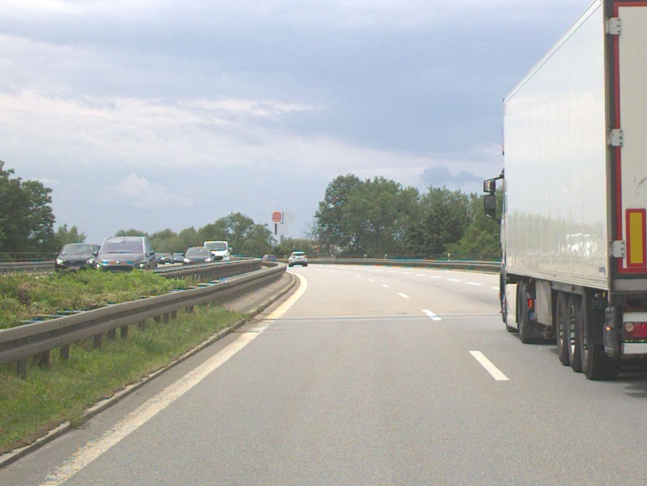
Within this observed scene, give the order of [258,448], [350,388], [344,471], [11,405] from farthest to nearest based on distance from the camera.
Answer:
[350,388]
[11,405]
[258,448]
[344,471]

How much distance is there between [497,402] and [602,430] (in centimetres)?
262

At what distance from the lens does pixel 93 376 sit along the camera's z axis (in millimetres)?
20890

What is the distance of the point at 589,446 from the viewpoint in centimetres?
1484

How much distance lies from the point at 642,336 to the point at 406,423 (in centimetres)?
230

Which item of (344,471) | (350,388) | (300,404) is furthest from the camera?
(350,388)

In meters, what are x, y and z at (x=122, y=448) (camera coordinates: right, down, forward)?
(-1.63, 1.65, 15.24)

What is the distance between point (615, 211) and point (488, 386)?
3442 mm

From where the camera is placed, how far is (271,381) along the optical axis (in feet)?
74.3

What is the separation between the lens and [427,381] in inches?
878

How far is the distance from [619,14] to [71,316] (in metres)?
6.86

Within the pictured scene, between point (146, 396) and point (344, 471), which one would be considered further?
point (146, 396)

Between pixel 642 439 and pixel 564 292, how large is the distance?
10.0 m

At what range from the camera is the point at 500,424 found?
55.1ft

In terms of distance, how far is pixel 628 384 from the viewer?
769 inches

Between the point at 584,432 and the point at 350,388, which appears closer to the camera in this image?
the point at 584,432

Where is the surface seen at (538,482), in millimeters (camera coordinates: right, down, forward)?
(1470, 1629, 12757)

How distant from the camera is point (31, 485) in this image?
1291 cm

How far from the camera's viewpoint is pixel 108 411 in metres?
18.0

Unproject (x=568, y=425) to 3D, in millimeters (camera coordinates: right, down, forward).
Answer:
(2187, 1611, 16633)

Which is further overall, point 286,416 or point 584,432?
point 286,416

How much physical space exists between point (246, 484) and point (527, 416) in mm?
5332

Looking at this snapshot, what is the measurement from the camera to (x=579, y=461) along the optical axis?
1383cm
